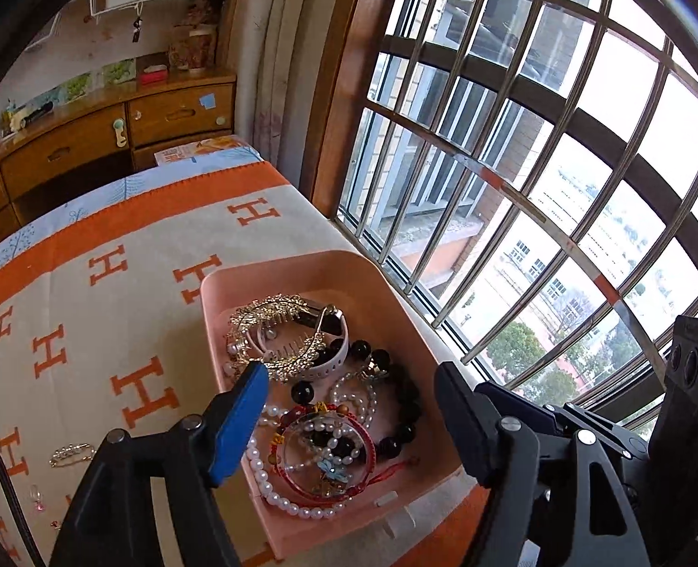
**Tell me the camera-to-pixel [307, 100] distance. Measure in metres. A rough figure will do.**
0.67 m

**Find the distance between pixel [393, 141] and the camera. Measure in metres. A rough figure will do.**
0.63 m

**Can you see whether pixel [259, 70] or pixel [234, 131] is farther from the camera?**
pixel [234, 131]

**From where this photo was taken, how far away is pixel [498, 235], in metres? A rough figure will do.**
0.47 m

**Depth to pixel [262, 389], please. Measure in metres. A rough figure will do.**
0.10 m

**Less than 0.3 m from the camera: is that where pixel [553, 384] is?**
no

